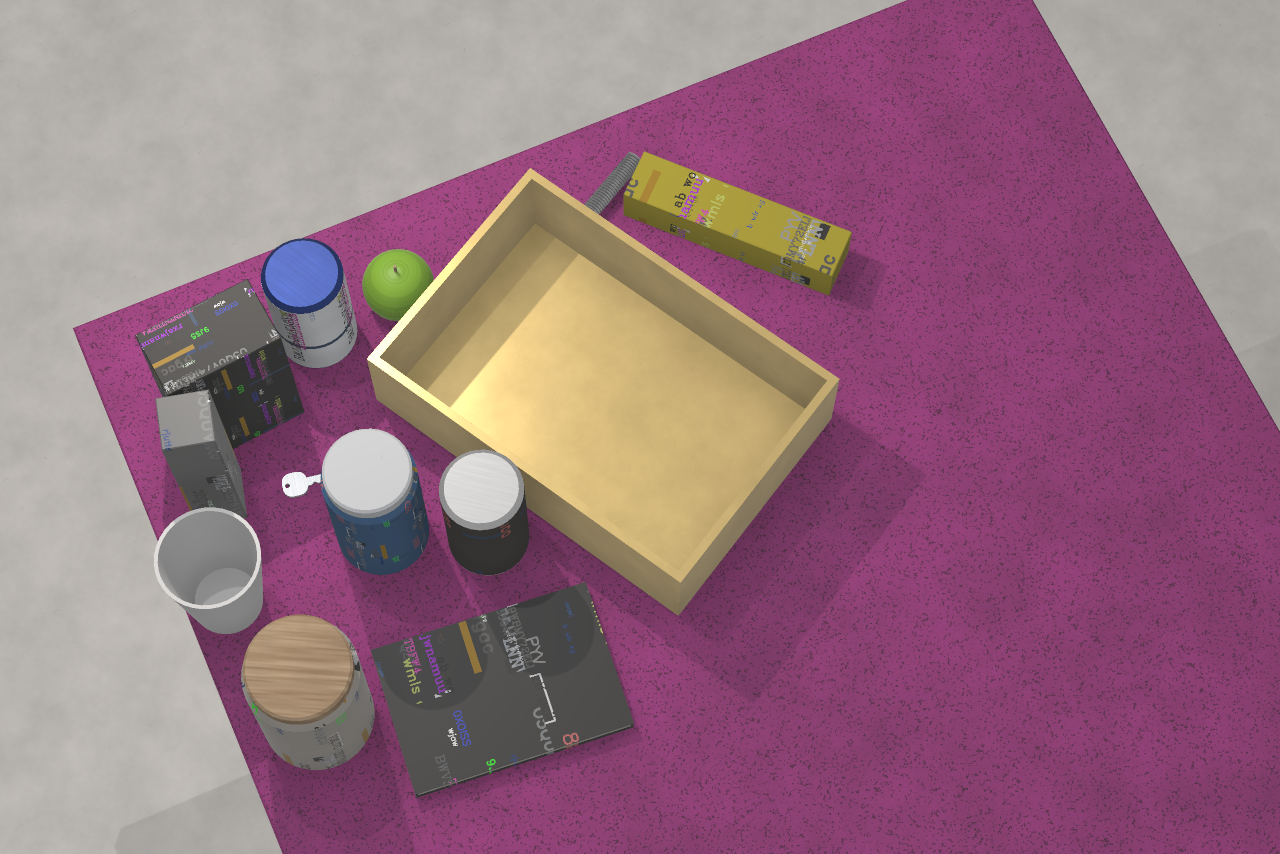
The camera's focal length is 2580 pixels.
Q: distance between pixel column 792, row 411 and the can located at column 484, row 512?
0.30 m

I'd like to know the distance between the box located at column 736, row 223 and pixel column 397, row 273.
0.29 m

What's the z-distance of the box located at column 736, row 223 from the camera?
2.16 m

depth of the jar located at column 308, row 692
1.91 m

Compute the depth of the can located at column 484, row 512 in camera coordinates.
1.98 m

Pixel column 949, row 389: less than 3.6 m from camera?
yep

